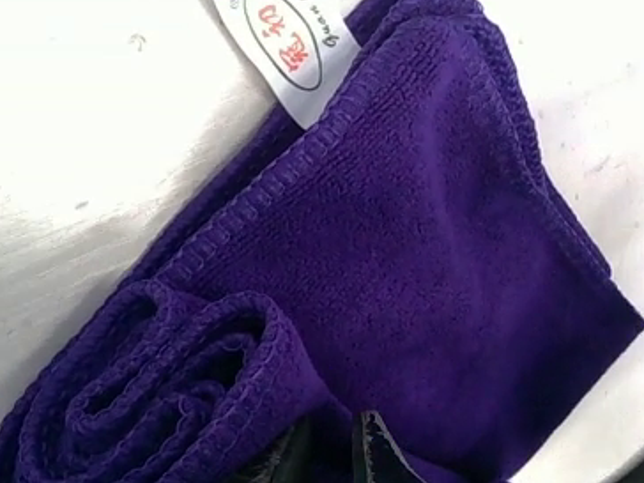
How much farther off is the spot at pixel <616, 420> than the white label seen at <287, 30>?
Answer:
Around 0.176 meters
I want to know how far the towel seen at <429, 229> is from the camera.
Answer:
Around 0.158 meters
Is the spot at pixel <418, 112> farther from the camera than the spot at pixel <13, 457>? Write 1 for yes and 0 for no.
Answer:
1
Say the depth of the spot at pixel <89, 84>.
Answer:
Around 0.124 meters
